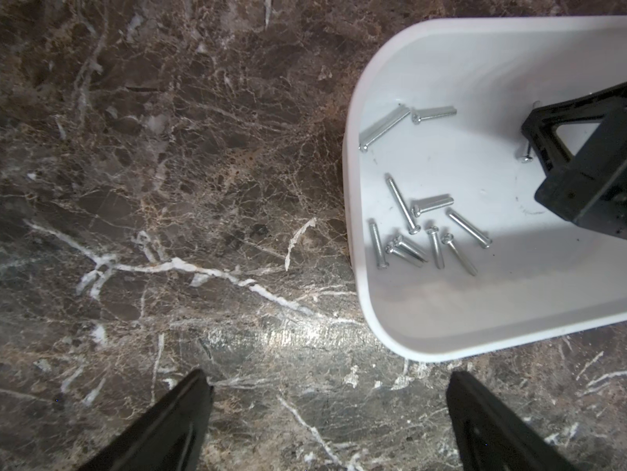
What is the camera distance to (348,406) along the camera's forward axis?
0.21 m

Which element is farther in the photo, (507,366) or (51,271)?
(507,366)

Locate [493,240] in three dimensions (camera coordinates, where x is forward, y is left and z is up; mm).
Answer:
(199, -142, -4)

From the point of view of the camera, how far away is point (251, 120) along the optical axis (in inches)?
6.66

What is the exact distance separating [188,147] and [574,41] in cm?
21.8

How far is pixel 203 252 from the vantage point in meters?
0.18

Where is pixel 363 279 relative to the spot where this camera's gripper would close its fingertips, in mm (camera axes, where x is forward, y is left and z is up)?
(31, -18, 31)

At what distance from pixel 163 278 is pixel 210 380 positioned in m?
0.08

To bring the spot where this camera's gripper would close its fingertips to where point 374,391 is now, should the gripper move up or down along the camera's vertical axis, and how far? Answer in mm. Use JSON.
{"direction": "down", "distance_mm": 69}

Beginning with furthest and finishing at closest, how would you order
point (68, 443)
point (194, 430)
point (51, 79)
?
point (68, 443) > point (51, 79) > point (194, 430)

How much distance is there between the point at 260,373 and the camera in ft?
0.65

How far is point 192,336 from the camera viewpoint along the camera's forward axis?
0.19m

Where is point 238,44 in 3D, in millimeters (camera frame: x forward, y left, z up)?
(161, 44, 107)

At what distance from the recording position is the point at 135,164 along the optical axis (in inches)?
6.59

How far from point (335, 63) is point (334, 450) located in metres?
0.27

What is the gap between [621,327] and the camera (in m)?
0.23

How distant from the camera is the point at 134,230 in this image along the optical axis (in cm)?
17.4

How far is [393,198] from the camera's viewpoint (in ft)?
0.61

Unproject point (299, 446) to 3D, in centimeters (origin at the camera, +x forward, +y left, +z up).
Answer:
(21.3, 1.0, -15.9)

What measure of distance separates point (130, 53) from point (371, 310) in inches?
7.44

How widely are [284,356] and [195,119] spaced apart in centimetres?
16.2

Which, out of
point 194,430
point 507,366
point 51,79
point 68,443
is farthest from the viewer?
point 507,366

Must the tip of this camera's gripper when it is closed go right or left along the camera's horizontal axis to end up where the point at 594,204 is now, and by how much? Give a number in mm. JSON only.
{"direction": "right", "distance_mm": 111}

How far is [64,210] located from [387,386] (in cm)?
25.1

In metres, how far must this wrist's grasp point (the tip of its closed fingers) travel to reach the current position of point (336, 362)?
0.12

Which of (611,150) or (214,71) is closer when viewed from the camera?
(611,150)
